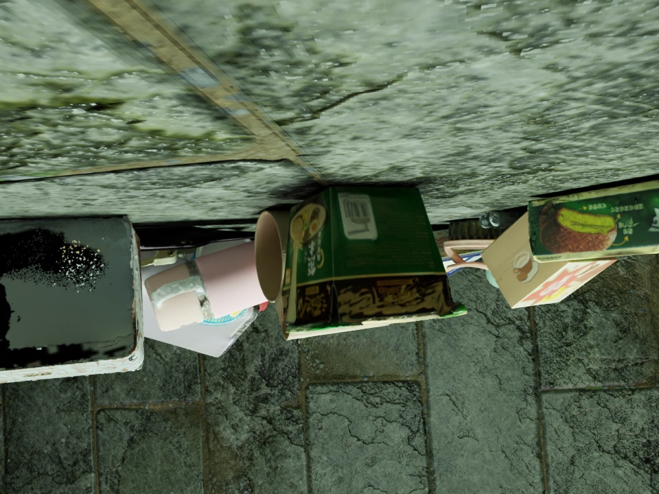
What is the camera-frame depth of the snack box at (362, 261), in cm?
49.2
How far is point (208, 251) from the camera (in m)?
0.70
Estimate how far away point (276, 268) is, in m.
0.54
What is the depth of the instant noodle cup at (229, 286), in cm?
104.1
